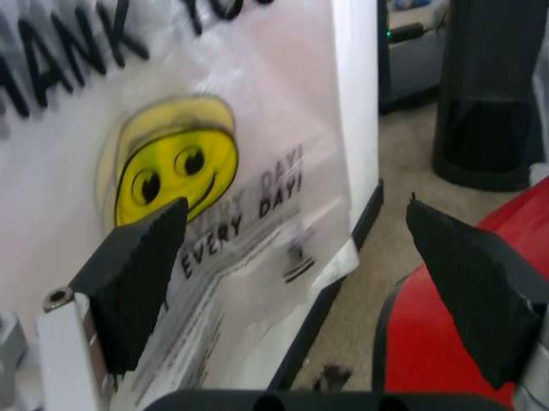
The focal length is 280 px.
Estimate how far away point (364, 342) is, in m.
0.49
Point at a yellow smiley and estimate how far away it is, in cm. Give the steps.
Pixel: (176, 150)
Edge pixels: (116, 164), (237, 155)
Span in the image = √((237 - 116)² + (164 - 155)²) = 121 px
Real span ≈ 9.1 cm
Distance from the camera = focal length × real span / span in the image = 280 × 9.1 / 121 = 21.1 cm
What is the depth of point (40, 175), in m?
0.13
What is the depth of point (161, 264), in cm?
10.1
